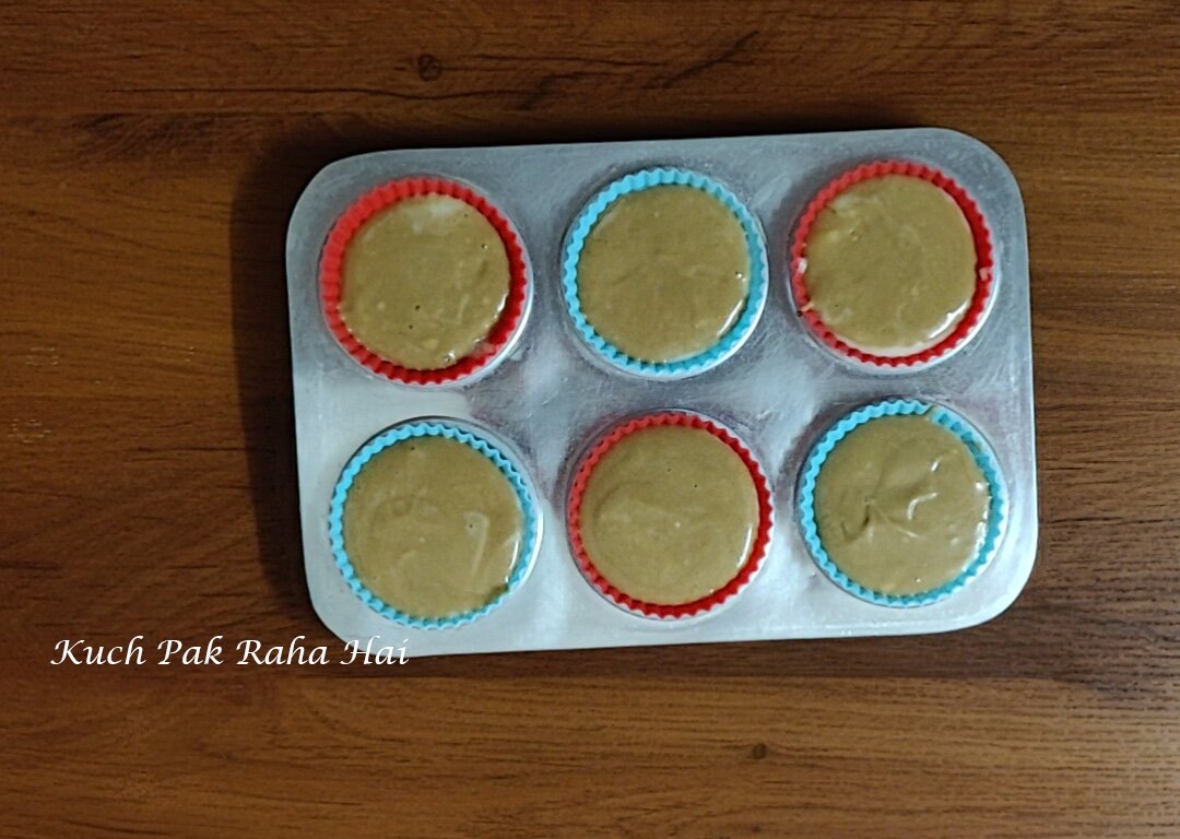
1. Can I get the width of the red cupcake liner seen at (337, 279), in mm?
Around 72 millimetres across.
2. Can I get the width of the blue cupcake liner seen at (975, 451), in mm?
Around 72 millimetres across.
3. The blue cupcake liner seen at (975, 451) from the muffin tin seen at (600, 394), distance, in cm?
Best guess: 13.3 centimetres.
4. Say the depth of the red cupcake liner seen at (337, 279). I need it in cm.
About 67.2 centimetres.
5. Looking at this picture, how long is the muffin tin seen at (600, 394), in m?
I make the muffin tin seen at (600, 394) about 0.259 metres.
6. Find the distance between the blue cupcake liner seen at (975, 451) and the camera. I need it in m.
That's 0.673 metres.
